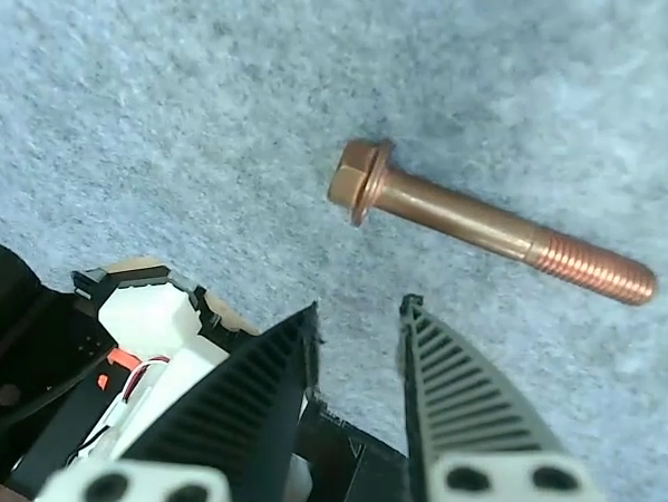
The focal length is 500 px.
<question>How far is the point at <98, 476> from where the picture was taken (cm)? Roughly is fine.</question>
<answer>The camera is 7 cm from the point at <98, 476>.</answer>
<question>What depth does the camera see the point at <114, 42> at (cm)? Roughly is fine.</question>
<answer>Maybe 13 cm.</answer>
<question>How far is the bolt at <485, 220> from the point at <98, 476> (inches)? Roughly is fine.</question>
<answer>Best guess: 4 in.</answer>
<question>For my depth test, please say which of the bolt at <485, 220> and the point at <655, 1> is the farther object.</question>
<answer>The farther one is the bolt at <485, 220>.</answer>
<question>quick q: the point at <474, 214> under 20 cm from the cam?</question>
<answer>yes</answer>
